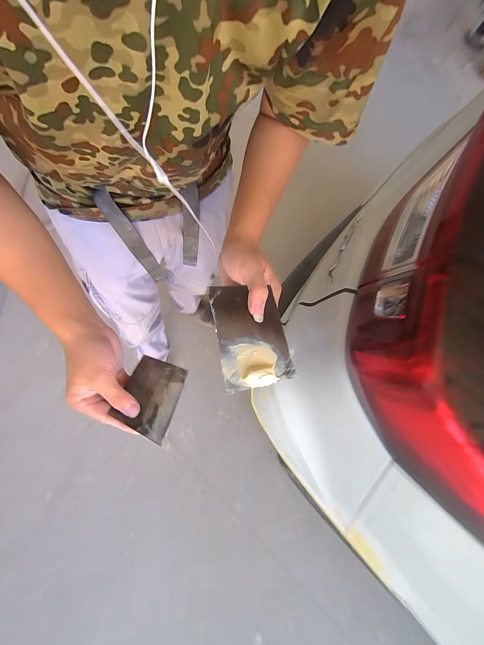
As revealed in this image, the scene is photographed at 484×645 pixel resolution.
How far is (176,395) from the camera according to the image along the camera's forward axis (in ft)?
1.229

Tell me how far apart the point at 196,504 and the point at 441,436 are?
1.141 meters

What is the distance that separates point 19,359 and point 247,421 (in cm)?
105.3

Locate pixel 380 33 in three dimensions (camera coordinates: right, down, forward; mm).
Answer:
(121, -252, 230)

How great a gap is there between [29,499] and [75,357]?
1165 mm

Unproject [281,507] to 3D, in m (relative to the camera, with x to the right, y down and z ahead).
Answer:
(0.172, 0.799, 1.140)

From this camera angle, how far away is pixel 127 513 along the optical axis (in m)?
1.077

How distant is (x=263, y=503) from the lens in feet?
3.691

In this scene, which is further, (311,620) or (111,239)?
(311,620)

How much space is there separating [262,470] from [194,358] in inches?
22.81

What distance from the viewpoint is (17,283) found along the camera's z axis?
0.995 ft

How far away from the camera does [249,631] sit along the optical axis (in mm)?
1016

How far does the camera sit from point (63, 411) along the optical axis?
3.721 feet

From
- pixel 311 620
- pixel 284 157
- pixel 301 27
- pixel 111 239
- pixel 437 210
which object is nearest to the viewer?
pixel 301 27

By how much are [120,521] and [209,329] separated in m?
0.867

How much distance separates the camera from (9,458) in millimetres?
1062

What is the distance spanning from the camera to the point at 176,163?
308mm

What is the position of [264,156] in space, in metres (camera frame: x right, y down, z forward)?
(0.031, -0.231, 0.367)

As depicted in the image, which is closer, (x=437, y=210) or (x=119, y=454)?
(x=437, y=210)

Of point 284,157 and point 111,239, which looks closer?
point 284,157

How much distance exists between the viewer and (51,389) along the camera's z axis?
1178 millimetres

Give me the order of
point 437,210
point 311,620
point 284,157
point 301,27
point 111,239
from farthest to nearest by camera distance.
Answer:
point 311,620
point 111,239
point 284,157
point 437,210
point 301,27

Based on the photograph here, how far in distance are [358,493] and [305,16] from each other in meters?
0.548
